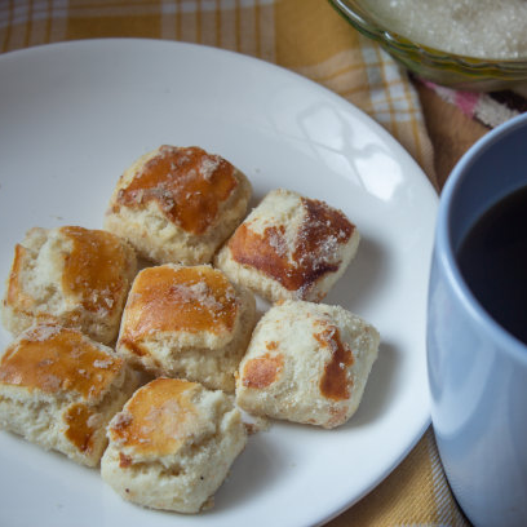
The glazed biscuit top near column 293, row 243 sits 40.1 centimeters from the camera.
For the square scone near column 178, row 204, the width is 4.4 centimeters.
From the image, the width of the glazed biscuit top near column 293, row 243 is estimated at 3.6 centimeters.
